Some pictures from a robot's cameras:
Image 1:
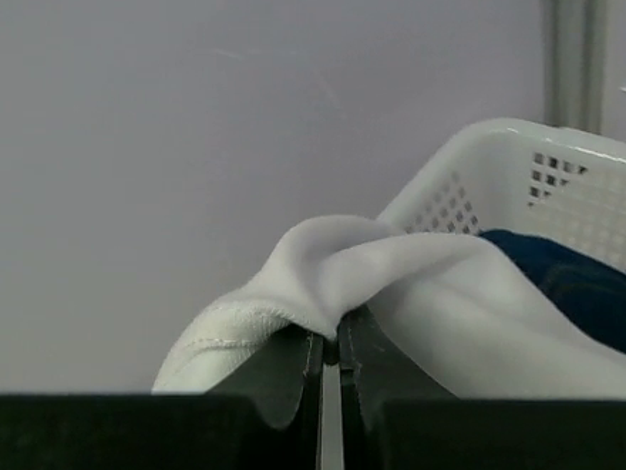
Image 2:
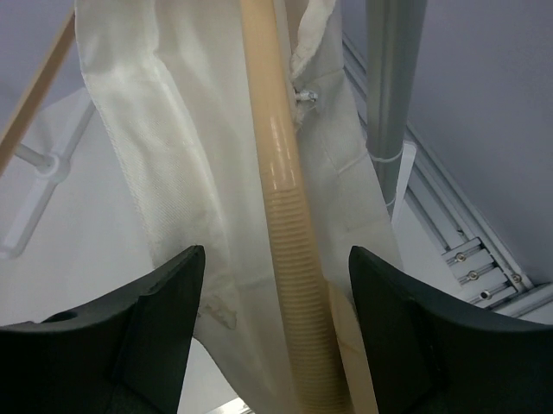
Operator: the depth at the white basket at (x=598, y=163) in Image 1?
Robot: 338 mm
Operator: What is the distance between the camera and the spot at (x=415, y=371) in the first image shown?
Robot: 83 mm
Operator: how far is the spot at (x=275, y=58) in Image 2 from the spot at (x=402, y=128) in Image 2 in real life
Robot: 86 mm
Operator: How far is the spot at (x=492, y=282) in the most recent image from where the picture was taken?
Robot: 466 mm
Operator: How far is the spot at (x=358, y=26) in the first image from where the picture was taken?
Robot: 314 mm
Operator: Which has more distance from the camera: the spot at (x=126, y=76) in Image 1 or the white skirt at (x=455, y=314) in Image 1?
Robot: The spot at (x=126, y=76) in Image 1
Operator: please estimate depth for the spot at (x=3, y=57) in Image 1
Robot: 250 mm
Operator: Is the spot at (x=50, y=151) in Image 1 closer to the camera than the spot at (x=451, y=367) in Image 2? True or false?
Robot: False
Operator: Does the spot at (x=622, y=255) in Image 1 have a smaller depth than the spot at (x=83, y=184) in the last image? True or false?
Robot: True
